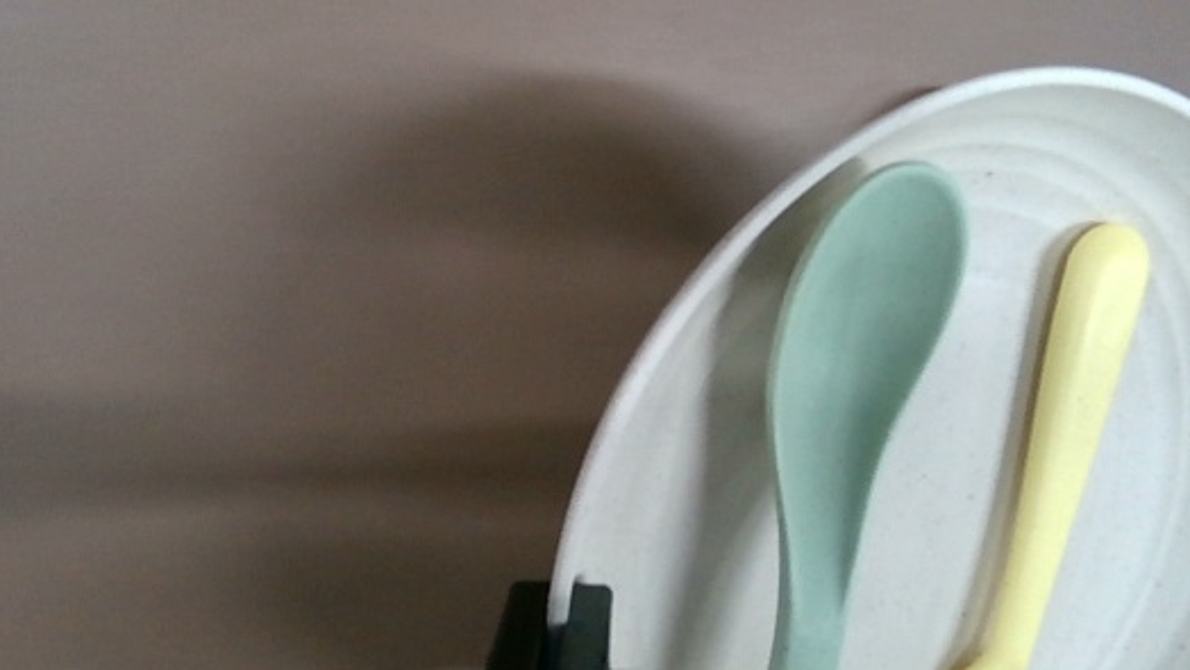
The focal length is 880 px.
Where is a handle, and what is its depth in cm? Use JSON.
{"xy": [1109, 264], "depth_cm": 16.9}
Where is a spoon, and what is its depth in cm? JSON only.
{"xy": [875, 280], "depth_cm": 15.0}
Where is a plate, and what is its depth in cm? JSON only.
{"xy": [1188, 530], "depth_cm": 20.0}
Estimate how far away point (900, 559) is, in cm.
18.3
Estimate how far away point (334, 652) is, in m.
0.26
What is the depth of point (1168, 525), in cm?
20.1
